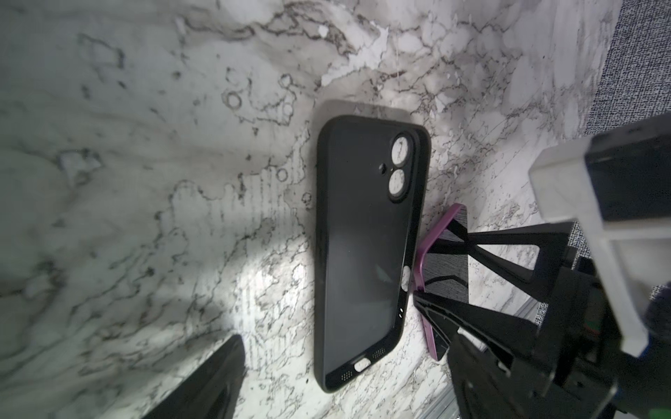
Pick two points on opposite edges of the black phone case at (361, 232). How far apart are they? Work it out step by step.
Actual span ≈ 15.3 cm
Edge pixels: (341, 386), (377, 119)
Span in pixels = √((377 − 341)² + (386 − 119)²) = 269 px
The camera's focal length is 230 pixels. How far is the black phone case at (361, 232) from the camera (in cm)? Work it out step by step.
Depth = focal length × actual span ÷ span in pixels = 230 × 15.3 ÷ 269 = 13.1 cm
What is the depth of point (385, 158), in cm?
13.2
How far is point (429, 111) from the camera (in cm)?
15.3
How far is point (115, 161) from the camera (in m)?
0.069
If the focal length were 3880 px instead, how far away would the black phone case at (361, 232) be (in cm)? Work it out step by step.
Depth = focal length × actual span ÷ span in pixels = 3880 × 15.3 ÷ 269 = 220.7 cm
